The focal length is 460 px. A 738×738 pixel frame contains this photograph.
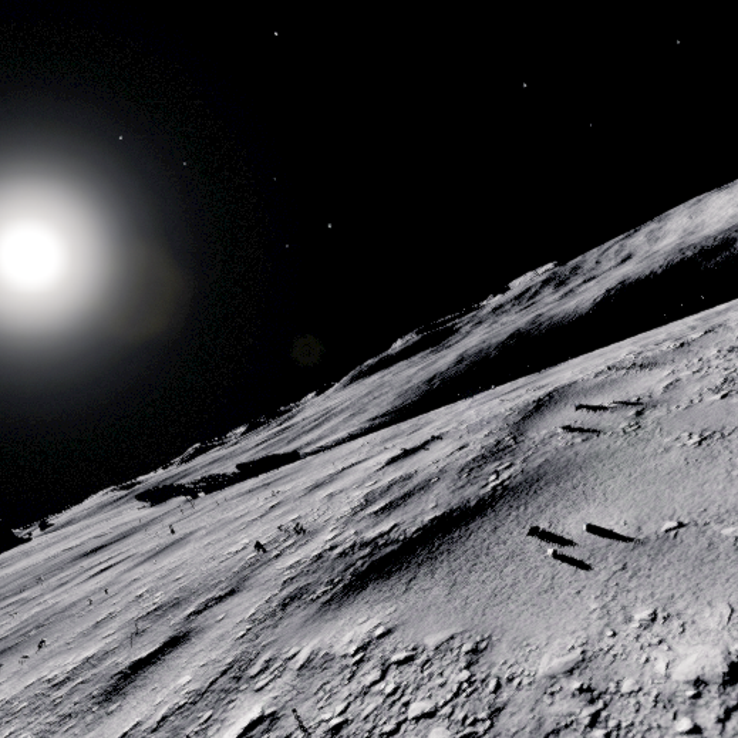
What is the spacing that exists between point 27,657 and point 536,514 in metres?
3.49

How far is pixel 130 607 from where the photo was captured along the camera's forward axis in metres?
3.11

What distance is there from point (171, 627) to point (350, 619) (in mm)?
1317

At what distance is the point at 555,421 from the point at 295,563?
5.56 ft

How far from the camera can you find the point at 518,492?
6.29ft

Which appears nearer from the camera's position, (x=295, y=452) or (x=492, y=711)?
(x=492, y=711)

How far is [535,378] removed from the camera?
238 inches

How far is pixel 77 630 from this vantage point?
318cm

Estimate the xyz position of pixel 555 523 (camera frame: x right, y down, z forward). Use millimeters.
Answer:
(632, 529, 1510)

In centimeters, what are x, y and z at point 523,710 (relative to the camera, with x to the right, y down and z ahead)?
(30, 67, 87)

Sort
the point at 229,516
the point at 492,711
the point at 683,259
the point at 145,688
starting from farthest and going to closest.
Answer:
the point at 683,259
the point at 229,516
the point at 145,688
the point at 492,711

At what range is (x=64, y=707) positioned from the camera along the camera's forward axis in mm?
1975

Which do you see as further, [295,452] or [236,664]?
[295,452]

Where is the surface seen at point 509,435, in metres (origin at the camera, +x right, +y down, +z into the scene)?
(0.90, 0.44, 2.87)

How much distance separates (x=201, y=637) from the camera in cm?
201

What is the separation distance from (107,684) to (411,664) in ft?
5.34

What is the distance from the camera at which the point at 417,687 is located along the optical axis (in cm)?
107

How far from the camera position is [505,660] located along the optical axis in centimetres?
102

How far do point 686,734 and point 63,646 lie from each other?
356 centimetres

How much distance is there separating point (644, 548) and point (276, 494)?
4.59 m

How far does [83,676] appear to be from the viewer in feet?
7.37

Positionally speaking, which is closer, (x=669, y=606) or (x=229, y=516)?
(x=669, y=606)

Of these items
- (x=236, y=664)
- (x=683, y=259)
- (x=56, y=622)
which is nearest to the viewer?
(x=236, y=664)
